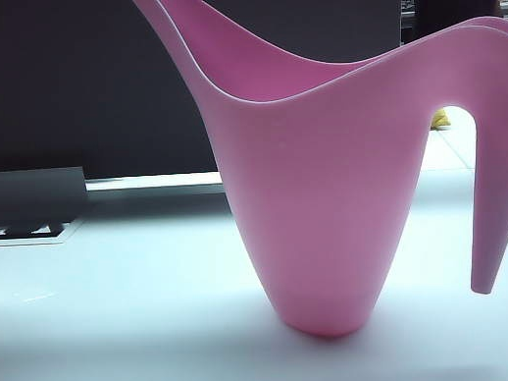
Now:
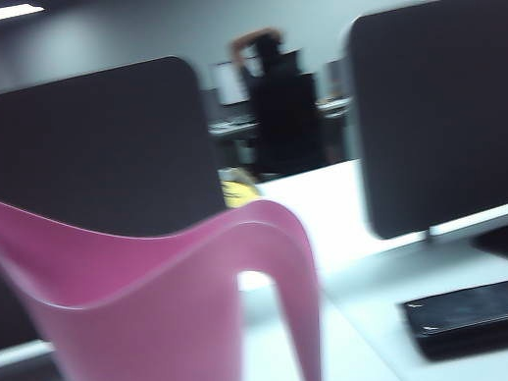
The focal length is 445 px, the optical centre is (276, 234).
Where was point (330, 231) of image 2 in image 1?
hidden
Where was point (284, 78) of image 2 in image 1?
out of view
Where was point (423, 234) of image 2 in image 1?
out of view
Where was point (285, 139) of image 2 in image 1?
hidden
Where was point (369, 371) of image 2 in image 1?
out of view
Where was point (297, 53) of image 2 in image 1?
out of view
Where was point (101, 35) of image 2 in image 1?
out of view
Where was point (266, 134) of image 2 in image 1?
[425, 27]
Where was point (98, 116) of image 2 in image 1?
out of view
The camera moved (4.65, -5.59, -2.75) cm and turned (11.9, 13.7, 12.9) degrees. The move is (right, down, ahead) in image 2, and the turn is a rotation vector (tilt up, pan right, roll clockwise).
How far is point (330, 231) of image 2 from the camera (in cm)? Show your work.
Same point in image 1: hidden, so can't triangulate
Depth ~ 83.7 cm
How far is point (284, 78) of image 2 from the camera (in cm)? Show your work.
Same point in image 1: out of view, so can't triangulate
Depth ~ 291.6 cm
